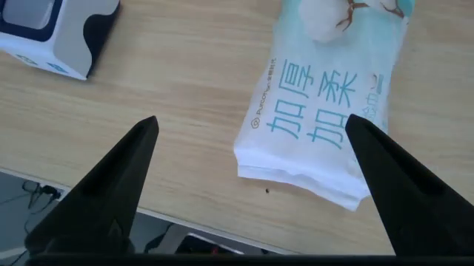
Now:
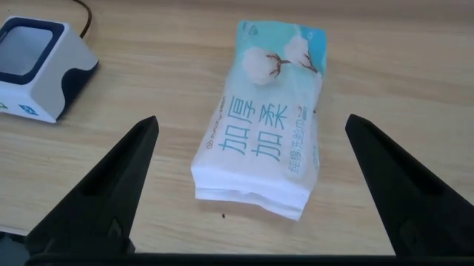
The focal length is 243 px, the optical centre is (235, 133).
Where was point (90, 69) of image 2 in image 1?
[112, 13]
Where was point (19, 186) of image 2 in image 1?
[65, 146]
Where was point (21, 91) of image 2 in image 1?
[43, 49]
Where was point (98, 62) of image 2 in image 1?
[120, 2]
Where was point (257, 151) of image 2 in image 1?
[314, 136]
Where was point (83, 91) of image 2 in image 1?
[109, 40]
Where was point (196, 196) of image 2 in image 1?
[239, 174]
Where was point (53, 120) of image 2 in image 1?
[84, 78]
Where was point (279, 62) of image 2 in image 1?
[351, 6]
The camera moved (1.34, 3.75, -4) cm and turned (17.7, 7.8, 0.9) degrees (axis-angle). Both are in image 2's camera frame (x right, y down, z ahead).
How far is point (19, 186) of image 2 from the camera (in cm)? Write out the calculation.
Same point in image 1: (65, 146)
Lens distortion: small
Corrected for the turn = (65, 146) rotated by (-17.7, -7.8, -0.9) degrees = (-5, 236)
Parallax in y = 236 - 186 = 50 px
Pixels from centre = 236 - 133 = 103 px
Depth = (focal length × move down - pixels from centre × move ahead) / parallax = (243 × 3.75 - 103 × (-4)) / 50 = (911.25 - (-412)) / 50 = 1323.25 / 50 = 26.5 cm
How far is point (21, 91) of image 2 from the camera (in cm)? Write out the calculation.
Same point in image 1: (43, 49)
Lens distortion: small
Corrected for the turn = (43, 49) rotated by (-17.7, -7.8, -0.9) degrees = (-4, 125)
Parallax in y = 125 - 91 = 34 px
Pixels from centre = 125 - 133 = -8 px
Depth = (focal length × move down - pixels from centre × move ahead) / parallax = (243 × 3.75 - (-8) × (-4)) / 34 = (911.25 - 32) / 34 = 879.25 / 34 = 25.9 cm
